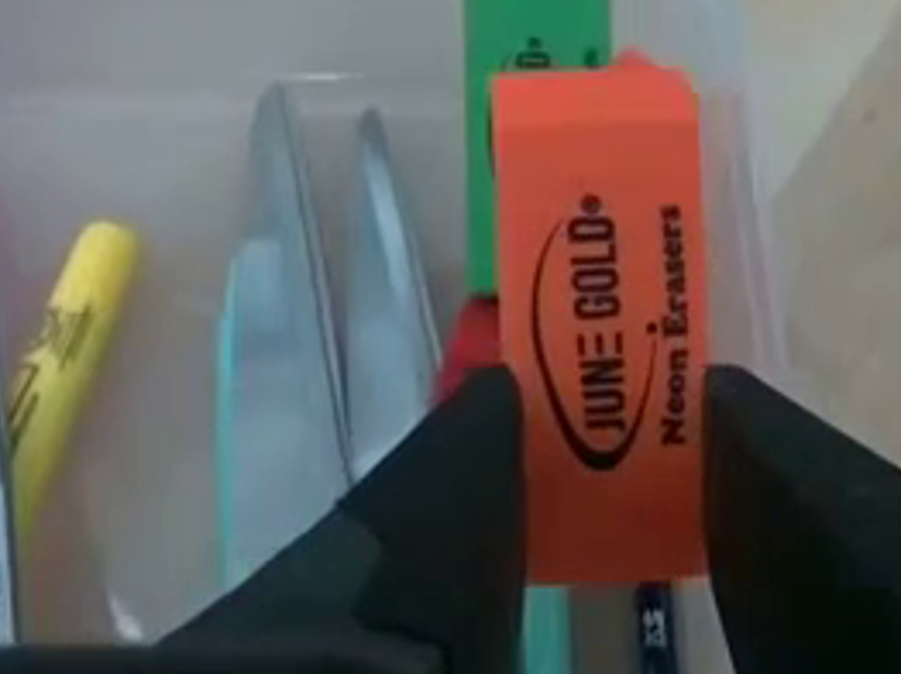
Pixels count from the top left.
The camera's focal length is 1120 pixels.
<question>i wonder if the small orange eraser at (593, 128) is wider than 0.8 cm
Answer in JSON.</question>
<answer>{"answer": true}</answer>
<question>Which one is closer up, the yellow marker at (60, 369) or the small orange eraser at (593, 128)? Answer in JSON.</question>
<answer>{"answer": "small orange eraser"}</answer>
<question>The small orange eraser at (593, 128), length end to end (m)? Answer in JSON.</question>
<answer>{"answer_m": 0.048}</answer>
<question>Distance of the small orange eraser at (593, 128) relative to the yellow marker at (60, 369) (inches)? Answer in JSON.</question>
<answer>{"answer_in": 3.2}</answer>
